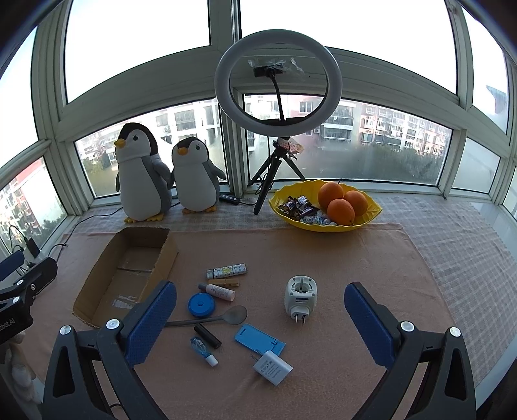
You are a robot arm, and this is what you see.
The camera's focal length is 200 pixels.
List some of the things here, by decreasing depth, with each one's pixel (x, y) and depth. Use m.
yellow fruit bowl: [310, 189], 0.565 m
orange fruit: [330, 191], 0.504 m
penguin plush toy: [195, 176], 0.493 m
penguin plush toy: [142, 180], 0.481 m
orange fruit: [359, 204], 0.470 m
orange fruit: [340, 211], 0.447 m
cardboard box: [135, 259], 0.412 m
white tube: [214, 290], 0.340 m
blue round lid: [200, 305], 0.321 m
gray spoon: [236, 315], 0.310 m
white plug adapter: [300, 297], 0.289 m
blue plastic case: [257, 341], 0.278 m
black cylindrical tube: [206, 335], 0.274 m
small white box: [270, 366], 0.226 m

